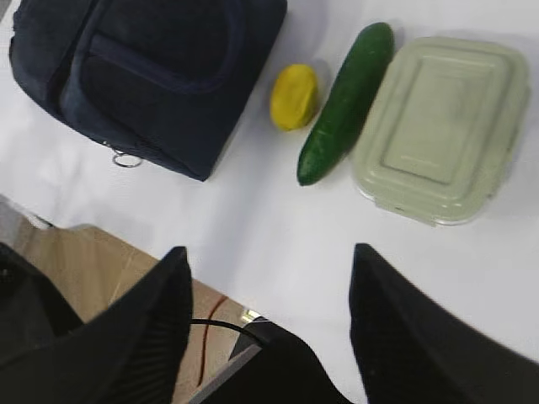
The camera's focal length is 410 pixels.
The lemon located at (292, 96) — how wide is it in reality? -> 4.9 centimetres
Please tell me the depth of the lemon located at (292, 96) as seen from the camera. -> 39.9 centimetres
